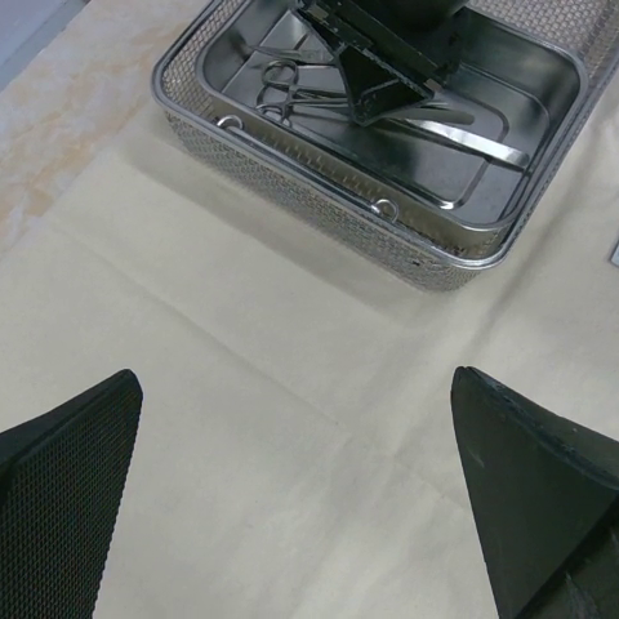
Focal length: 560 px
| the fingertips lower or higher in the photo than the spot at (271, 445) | higher |
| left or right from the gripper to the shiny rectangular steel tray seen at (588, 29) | right |
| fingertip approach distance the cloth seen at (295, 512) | 1.7 inches |
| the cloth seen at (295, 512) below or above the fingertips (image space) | below |
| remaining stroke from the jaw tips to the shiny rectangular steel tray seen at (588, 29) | 14.9 inches |
